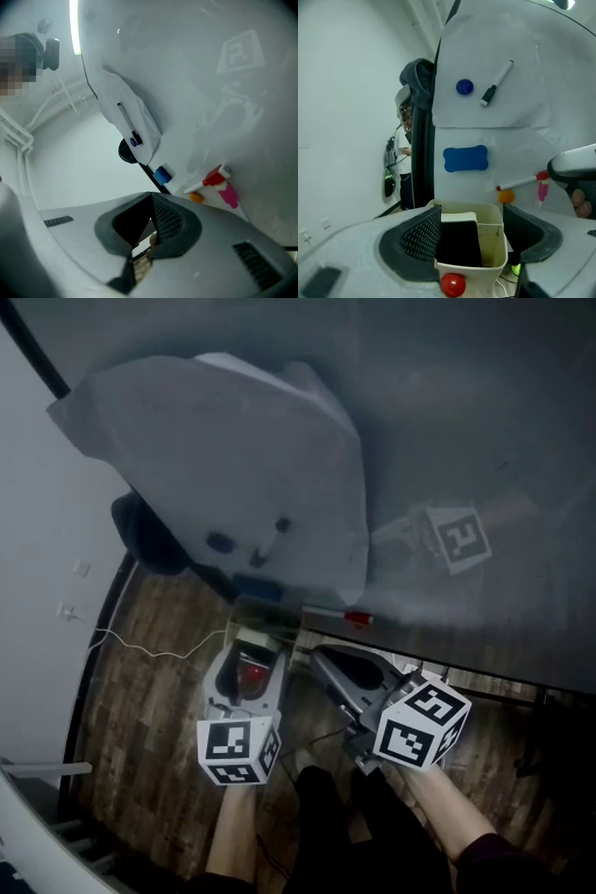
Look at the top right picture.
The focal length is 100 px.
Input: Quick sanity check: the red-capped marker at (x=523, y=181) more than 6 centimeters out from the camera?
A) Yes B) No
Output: A) Yes
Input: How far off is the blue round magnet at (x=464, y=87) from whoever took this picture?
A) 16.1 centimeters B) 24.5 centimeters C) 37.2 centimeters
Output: A) 16.1 centimeters
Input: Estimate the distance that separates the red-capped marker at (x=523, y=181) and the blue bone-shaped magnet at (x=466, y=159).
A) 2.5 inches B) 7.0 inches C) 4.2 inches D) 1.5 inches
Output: C) 4.2 inches
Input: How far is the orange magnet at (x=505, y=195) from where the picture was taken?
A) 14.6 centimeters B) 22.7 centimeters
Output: A) 14.6 centimeters
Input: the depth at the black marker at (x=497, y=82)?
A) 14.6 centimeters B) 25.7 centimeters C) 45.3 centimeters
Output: A) 14.6 centimeters
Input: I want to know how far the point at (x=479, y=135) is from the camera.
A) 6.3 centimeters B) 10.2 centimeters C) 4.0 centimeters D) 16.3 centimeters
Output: D) 16.3 centimeters
